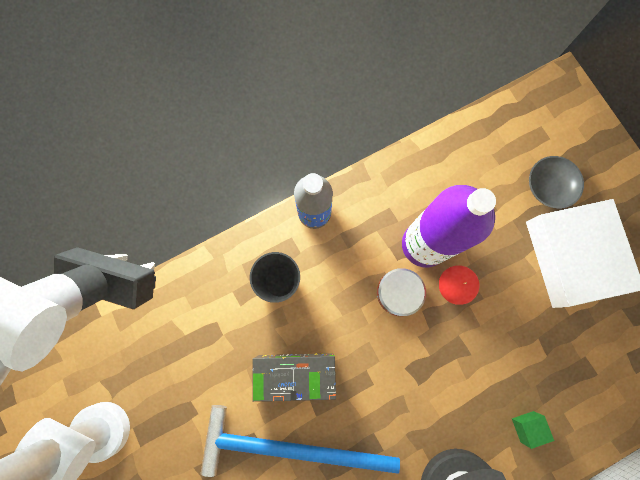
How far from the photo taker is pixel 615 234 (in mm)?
796

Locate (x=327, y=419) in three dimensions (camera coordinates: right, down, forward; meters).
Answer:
(0.013, 0.316, 0.796)

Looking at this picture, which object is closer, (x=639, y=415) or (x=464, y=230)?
(x=464, y=230)

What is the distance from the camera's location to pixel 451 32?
1948 mm

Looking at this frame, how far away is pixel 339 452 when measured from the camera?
76.6 centimetres

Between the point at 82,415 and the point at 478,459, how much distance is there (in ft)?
2.195

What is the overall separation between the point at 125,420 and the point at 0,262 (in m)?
1.367

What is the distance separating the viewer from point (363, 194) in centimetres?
87.0

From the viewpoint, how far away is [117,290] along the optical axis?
0.552 m

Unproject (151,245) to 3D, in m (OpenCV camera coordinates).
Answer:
(-0.664, 0.022, 1.781)

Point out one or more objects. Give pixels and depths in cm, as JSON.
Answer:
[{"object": "bottle", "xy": [450, 225], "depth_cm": 59.7}, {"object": "cup", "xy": [274, 277], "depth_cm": 83.7}]

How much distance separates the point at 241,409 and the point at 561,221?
2.154 feet

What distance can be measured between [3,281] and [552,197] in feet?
2.867

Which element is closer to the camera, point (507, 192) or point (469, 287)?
point (469, 287)

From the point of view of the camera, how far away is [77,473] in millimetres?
653

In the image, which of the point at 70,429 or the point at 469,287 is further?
the point at 469,287

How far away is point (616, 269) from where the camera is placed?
78.4 cm

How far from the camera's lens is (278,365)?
0.736m
